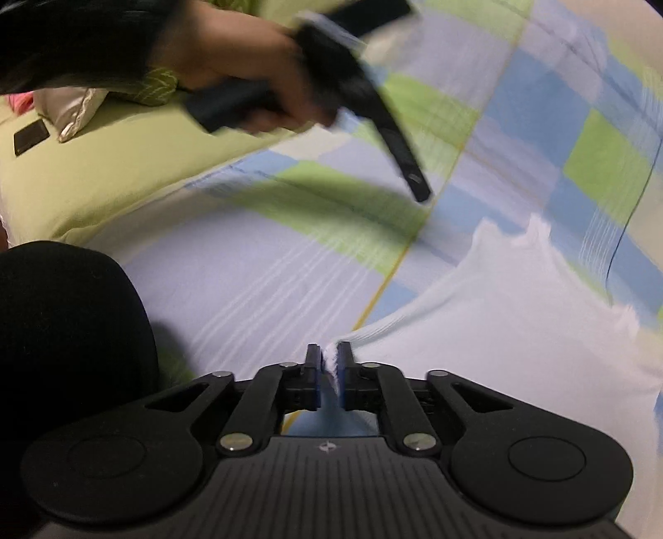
Distance from the bed sheet at (268, 265) to point (345, 374)? I need it in centimetres. -> The vector from point (345, 374) to the bed sheet at (268, 265) has a length of 12.4 centimeters.
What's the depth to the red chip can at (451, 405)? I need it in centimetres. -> I don't see any red chip can in this image.
Need the farther of point (208, 42) and the white garment at (518, 332) from the camera. -> Of point (208, 42) and the white garment at (518, 332), the one with the larger depth is the white garment at (518, 332).
